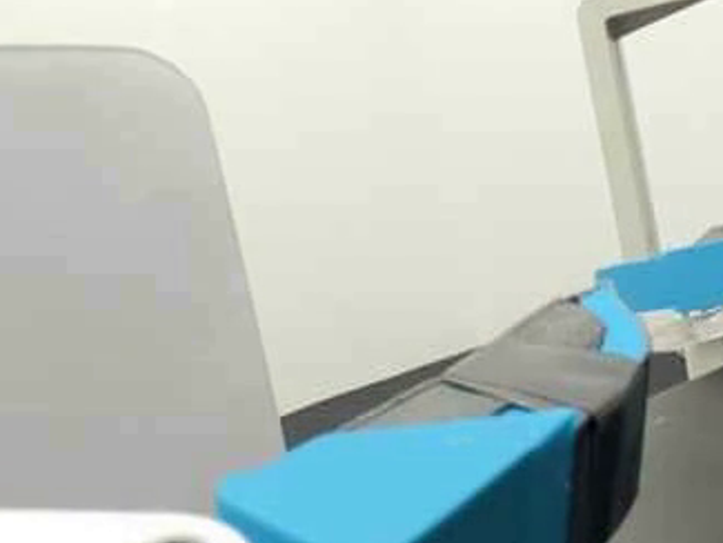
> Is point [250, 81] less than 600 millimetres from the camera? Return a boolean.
False
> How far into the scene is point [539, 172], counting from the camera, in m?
About 1.101 metres
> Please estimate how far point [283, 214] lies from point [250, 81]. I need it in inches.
About 5.8 inches
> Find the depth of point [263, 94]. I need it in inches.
About 42.4 inches
